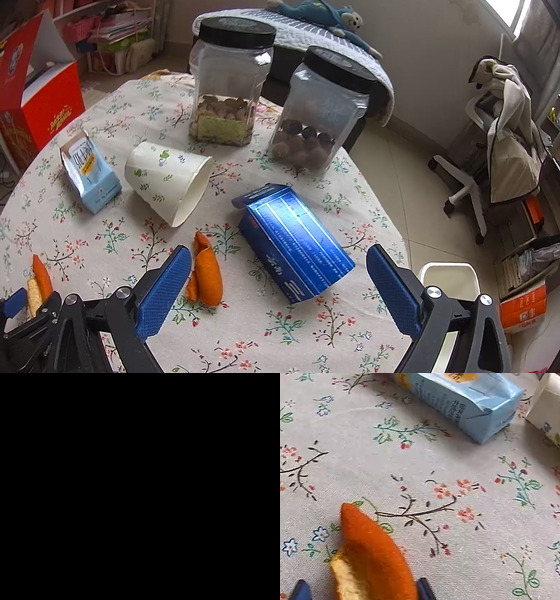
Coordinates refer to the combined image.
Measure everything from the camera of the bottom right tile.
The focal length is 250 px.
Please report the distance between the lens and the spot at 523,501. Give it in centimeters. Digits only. 16
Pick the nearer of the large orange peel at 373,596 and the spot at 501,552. large orange peel at 373,596
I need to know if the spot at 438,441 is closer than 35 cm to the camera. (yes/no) yes
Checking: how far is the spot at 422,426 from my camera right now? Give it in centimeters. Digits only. 17
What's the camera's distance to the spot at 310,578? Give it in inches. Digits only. 4
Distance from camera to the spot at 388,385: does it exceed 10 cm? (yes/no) yes
